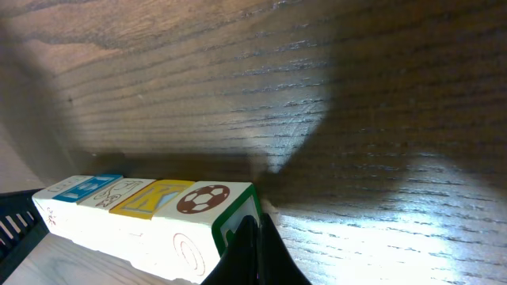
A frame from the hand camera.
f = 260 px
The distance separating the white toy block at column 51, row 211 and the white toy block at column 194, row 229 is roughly four inches.
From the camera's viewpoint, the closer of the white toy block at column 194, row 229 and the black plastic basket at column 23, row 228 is the white toy block.
